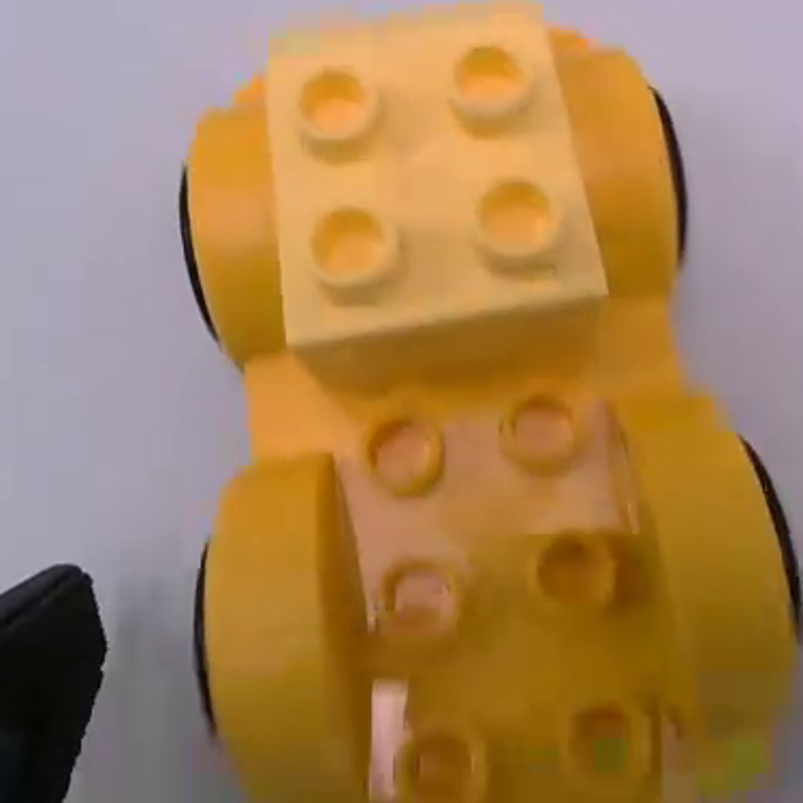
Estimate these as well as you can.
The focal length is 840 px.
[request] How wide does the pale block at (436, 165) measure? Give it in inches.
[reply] 1.3 inches
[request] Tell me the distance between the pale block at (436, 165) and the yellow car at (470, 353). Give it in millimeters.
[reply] 21 millimeters
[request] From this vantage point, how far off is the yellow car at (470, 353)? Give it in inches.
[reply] 3.6 inches
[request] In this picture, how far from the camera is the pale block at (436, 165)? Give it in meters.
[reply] 0.089 meters
